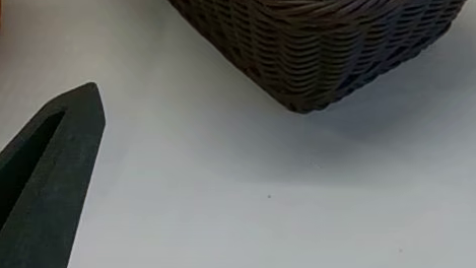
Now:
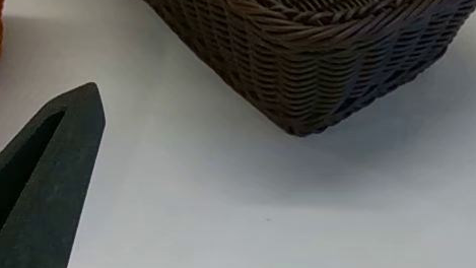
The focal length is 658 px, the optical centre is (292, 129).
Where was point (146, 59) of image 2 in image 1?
[146, 35]
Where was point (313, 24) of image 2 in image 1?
out of view
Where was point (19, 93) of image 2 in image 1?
[18, 69]
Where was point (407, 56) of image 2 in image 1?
[410, 32]
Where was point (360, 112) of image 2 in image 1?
[363, 88]
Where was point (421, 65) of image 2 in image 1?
[425, 41]
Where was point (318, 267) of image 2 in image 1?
[319, 244]
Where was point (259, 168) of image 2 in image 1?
[260, 145]
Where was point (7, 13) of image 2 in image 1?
out of view
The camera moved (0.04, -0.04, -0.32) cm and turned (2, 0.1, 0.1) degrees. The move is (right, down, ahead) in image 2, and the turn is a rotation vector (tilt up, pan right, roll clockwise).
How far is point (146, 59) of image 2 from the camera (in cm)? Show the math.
Same point in image 1: (146, 35)
Lens distortion: small
Without the rotation = (146, 35) rotated by (-2, -0.1, -0.1) degrees = (145, 59)
Shift in x = 145 - 146 = -1 px, too small to triangulate
Depth by eye ~ 42.6 cm
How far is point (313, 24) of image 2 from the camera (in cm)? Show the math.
Same point in image 1: out of view, so can't triangulate
Depth by eye ~ 31.3 cm
